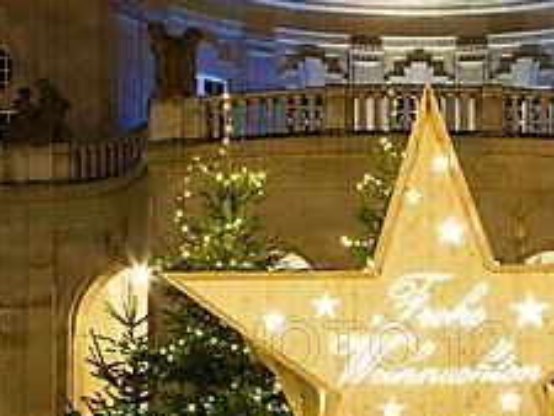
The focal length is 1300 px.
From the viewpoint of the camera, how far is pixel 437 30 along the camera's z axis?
139 ft

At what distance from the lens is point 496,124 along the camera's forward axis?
25744 millimetres

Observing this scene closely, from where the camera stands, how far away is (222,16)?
41427 mm

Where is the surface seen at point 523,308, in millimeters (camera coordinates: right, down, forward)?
(2422, 996, 12628)

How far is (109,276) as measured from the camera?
3320 cm

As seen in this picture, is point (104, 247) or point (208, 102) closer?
point (208, 102)

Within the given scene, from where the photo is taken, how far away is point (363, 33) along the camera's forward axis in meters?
42.3

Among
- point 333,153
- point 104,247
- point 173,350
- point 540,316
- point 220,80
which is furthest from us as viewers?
point 220,80

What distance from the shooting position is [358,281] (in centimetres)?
1272

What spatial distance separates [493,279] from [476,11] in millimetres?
30506

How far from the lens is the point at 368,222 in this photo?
16157 millimetres

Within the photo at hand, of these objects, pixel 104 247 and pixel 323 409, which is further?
pixel 104 247

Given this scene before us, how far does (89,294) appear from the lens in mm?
33505

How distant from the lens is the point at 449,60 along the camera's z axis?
42340 millimetres

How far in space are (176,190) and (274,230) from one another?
2.29 metres

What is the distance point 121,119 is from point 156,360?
23.2 metres

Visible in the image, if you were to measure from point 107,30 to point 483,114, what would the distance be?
52.1ft

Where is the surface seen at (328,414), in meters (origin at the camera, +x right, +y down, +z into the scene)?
(0.50, 1.99, 12.52)

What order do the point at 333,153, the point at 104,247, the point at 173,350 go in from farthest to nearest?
the point at 104,247 > the point at 333,153 > the point at 173,350

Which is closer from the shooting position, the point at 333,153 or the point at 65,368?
the point at 333,153

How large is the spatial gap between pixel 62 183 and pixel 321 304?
21.7m

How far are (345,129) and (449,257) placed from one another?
43.5 feet

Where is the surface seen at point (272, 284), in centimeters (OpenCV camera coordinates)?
(-4, 74, 1268)
